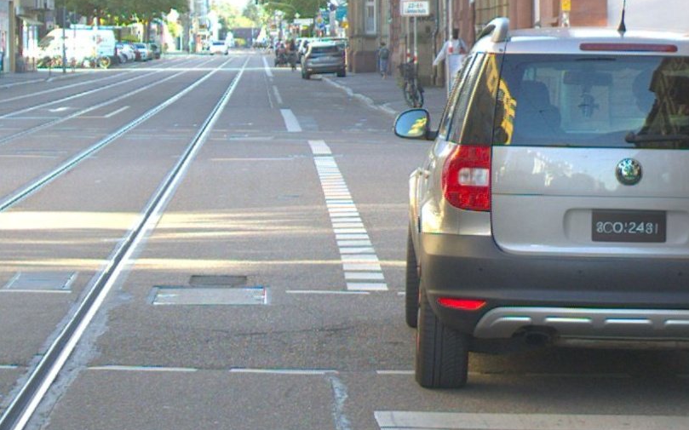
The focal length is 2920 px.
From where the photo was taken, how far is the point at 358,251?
21.0m

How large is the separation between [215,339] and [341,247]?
6.04 metres

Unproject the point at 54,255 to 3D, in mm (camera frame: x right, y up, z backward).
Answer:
(-2098, -290, -21103)

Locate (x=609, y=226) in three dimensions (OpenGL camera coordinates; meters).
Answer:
(1.13, -0.05, -12.44)

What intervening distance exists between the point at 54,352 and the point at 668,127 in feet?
12.3

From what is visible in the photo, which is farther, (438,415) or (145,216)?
(145,216)

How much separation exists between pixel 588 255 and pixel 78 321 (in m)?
4.61

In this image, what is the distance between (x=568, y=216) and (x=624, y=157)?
0.35 meters

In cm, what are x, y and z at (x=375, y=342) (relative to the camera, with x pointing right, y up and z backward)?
(16, -66, -1529)

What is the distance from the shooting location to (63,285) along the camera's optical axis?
61.0ft

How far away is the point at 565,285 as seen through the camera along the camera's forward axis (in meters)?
12.3

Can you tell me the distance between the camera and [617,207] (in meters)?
12.4

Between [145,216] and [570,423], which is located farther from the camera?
[145,216]

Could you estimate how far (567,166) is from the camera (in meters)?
12.4

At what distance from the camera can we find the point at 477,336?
41.8 ft

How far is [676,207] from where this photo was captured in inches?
488

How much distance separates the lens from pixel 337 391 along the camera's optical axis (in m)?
13.4

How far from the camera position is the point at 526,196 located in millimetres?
12442

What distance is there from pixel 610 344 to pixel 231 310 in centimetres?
482

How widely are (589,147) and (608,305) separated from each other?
0.67 m
